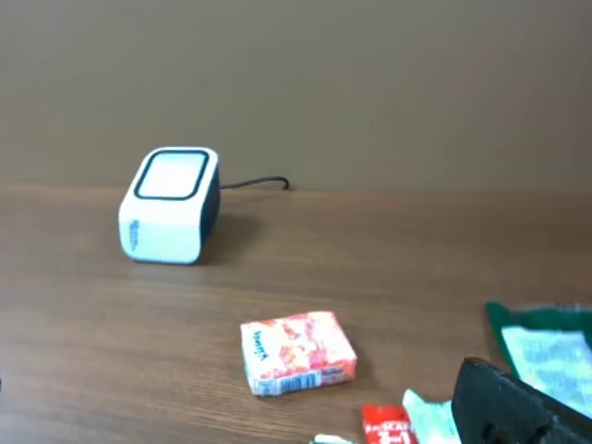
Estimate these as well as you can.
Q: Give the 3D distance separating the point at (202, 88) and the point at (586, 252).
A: 0.458 metres
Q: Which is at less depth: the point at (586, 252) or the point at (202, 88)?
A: The point at (586, 252)
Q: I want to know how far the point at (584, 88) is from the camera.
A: 0.558 metres
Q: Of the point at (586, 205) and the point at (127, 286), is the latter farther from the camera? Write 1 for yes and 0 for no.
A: 0
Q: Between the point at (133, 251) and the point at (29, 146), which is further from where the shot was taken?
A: The point at (29, 146)
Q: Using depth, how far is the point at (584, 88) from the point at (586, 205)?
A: 0.133 metres
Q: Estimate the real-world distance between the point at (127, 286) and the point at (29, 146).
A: 0.364 metres
